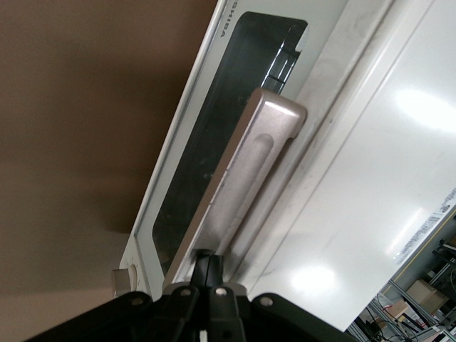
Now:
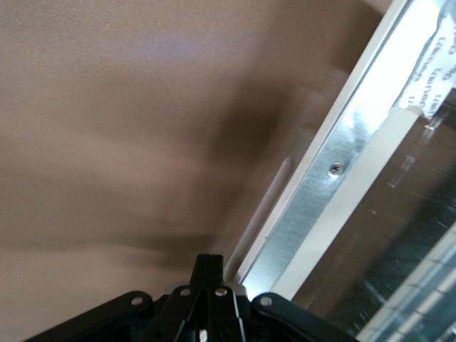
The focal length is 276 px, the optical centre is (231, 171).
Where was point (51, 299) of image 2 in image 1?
out of view
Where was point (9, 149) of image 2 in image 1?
out of view
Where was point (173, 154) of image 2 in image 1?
out of view
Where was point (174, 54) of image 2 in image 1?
out of view
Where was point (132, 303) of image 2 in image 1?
on the gripper
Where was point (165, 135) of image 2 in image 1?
out of view
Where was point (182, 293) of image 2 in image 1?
on the gripper
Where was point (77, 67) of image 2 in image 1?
out of view
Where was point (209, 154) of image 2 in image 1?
out of view
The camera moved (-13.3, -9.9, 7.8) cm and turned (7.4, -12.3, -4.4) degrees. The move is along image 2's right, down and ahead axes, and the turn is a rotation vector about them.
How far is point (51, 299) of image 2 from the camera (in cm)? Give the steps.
Match in image 1: out of view, so can't triangulate
Depth ≈ 17.1 cm
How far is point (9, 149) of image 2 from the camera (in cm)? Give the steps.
Match in image 1: out of view, so can't triangulate
Depth ≈ 12.7 cm
